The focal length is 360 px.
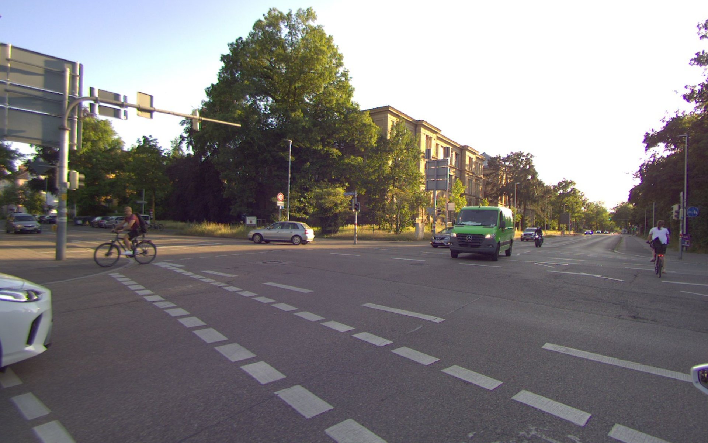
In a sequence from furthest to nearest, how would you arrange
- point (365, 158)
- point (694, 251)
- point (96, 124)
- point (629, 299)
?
point (96, 124)
point (365, 158)
point (694, 251)
point (629, 299)

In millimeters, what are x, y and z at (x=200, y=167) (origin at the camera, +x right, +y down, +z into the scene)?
(-22257, -7820, 51773)

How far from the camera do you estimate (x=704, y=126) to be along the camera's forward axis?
2823cm

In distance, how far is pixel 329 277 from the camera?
902 centimetres

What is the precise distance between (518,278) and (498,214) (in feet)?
24.4

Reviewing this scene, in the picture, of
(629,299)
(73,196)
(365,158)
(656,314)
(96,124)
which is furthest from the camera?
(96,124)

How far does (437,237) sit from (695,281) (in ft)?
50.4

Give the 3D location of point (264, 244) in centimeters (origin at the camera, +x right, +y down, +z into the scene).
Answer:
(-463, 101, 1830)

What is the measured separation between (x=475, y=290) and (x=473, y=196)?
2915 inches

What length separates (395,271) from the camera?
10318 mm

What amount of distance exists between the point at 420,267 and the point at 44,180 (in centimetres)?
8140

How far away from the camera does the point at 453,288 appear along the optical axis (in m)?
8.08

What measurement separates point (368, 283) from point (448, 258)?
673 cm

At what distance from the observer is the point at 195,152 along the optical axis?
52319 millimetres

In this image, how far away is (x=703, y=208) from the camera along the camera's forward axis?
26.1 metres

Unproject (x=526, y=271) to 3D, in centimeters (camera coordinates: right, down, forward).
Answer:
(506, 137, 1086)

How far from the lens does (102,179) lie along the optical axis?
64.2 meters

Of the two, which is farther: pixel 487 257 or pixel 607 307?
pixel 487 257

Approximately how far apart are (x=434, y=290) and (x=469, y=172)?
6887cm

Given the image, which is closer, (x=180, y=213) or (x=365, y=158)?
(x=365, y=158)

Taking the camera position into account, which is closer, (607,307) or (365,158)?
(607,307)

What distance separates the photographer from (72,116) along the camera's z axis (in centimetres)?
1240

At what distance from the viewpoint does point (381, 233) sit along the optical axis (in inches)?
1275
